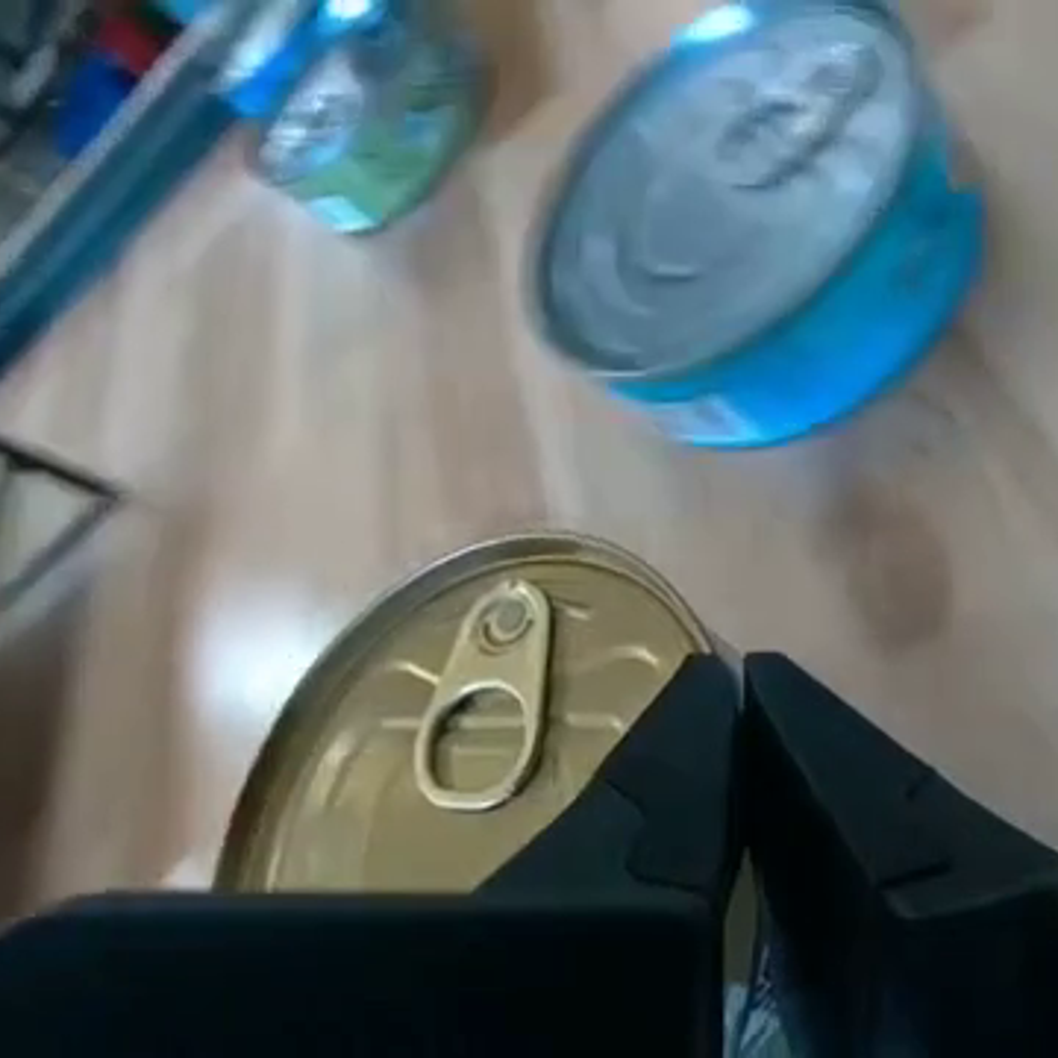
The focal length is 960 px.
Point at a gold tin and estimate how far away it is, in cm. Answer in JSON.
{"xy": [407, 783], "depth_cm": 13.3}
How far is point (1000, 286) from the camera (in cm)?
16.5
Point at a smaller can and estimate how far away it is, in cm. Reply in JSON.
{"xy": [368, 130], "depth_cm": 29.4}
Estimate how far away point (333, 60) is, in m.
0.314
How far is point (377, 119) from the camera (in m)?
0.293
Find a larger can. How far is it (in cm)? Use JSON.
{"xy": [753, 268], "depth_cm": 15.9}
